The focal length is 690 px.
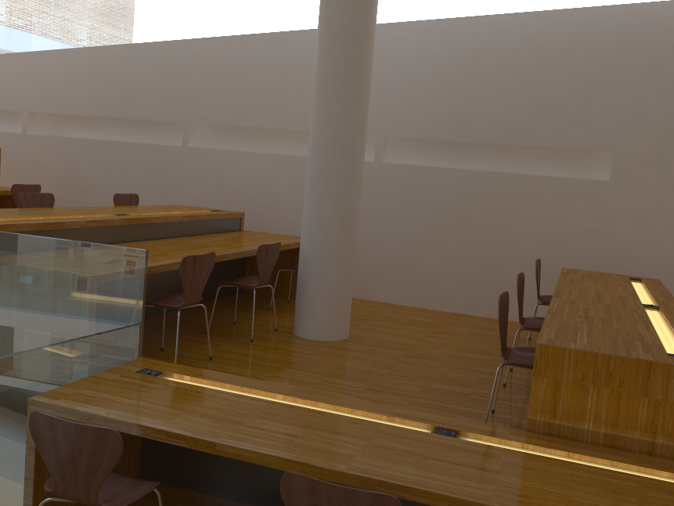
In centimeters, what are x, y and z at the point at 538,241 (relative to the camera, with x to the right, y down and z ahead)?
(186, -11, 637)

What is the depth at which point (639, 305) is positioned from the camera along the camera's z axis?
13.6 feet

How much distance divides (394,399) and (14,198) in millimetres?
4788

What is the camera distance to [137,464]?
139 inches

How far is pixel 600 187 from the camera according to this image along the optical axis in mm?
6150

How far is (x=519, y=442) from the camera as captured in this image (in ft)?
9.12

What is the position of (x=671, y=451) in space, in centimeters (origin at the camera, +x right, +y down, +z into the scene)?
(133, 79, 274)

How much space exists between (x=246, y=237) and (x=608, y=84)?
3471 millimetres

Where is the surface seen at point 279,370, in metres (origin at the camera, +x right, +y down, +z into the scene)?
(-0.35, 0.72, 4.31)

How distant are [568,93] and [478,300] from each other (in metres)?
2.07

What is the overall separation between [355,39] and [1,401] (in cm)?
332

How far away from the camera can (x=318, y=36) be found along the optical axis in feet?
16.5

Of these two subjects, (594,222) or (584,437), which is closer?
(584,437)

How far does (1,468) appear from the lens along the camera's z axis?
9.35 feet

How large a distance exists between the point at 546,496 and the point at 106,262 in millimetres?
2370

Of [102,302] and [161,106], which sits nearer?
[102,302]

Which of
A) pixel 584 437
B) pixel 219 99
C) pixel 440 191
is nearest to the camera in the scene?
pixel 584 437

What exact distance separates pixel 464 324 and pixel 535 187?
56.3 inches

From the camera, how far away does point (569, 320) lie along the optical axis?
3438 mm

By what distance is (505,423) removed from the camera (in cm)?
368

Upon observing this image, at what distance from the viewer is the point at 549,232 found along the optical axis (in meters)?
6.33

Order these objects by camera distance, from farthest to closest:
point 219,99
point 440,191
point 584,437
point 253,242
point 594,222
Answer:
point 219,99, point 440,191, point 594,222, point 253,242, point 584,437

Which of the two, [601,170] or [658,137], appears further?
[601,170]
